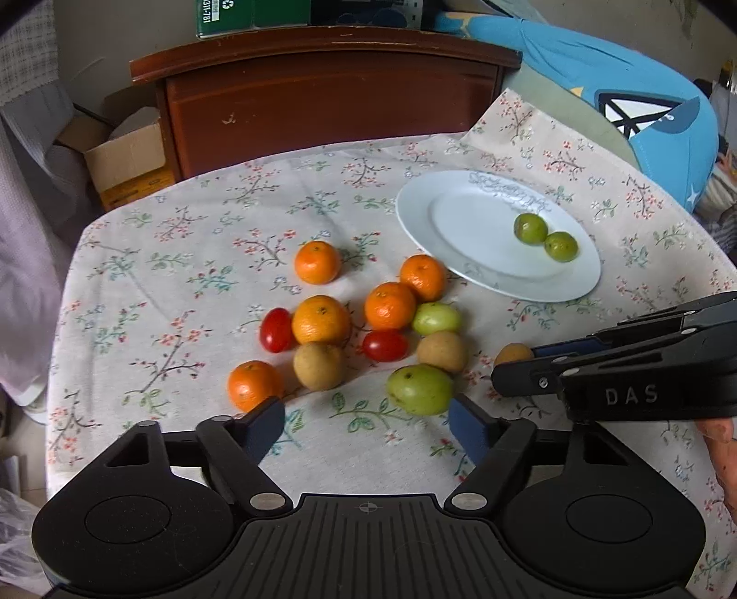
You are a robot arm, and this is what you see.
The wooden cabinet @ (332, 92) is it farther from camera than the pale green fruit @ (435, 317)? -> yes
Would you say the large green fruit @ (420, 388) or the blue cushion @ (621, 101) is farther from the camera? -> the blue cushion
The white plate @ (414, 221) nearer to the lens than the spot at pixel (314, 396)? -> no
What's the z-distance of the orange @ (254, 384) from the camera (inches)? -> ~7 in
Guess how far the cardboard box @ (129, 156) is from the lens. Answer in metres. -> ~0.36 m
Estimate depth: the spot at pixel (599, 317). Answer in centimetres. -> ~24 cm
